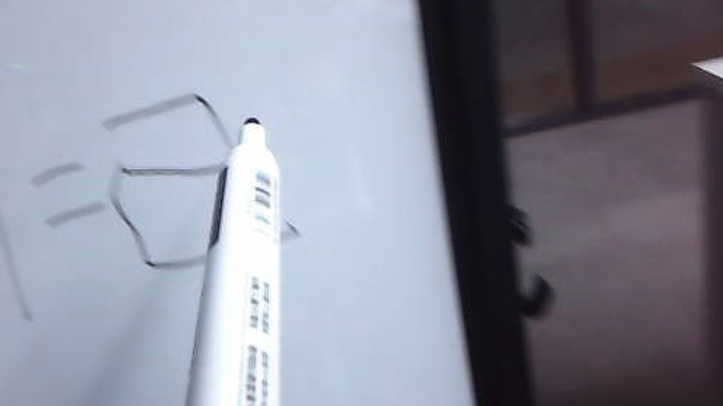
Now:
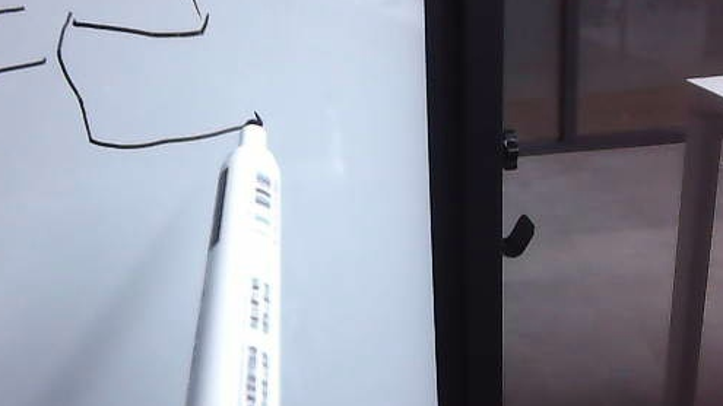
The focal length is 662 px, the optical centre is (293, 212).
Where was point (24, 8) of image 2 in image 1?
[78, 164]
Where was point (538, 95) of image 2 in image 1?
[553, 65]
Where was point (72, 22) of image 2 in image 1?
[121, 170]
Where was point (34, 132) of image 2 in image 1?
[97, 262]
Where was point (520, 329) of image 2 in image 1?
[557, 308]
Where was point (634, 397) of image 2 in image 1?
[676, 368]
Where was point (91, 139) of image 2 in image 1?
[146, 262]
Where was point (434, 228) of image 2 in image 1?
[458, 305]
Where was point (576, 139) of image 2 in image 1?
[597, 106]
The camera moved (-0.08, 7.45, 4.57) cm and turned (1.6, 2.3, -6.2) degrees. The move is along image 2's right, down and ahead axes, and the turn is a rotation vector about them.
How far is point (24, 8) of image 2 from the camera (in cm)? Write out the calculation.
In image 1: (78, 164)
Lens distortion: small
With the camera's turn undone = (78, 164) rotated by (-1.6, -2.3, 6.2) degrees = (54, 157)
Disparity in y = 157 - 8 = 149 px
Pixels from centre = 157 - 212 = -55 px
Depth = (focal length · move down - pixels from centre · move ahead) / disparity = (662 · 7.45 - (-55) · 4.57) / 149 = (4931.9 - (-251.35)) / 149 = 5183.25 / 149 = 34.8 cm
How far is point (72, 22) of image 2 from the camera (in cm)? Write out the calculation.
In image 1: (121, 170)
Lens distortion: small
With the camera's turn undone = (121, 170) rotated by (-1.6, -2.3, 6.2) degrees = (97, 168)
Disparity in y = 168 - 22 = 146 px
Pixels from centre = 168 - 212 = -44 px
Depth = (focal length · move down - pixels from centre · move ahead) / disparity = (662 · 7.45 - (-44) · 4.57) / 146 = (4931.9 - (-201.08)) / 146 = 5132.98 / 146 = 35.2 cm
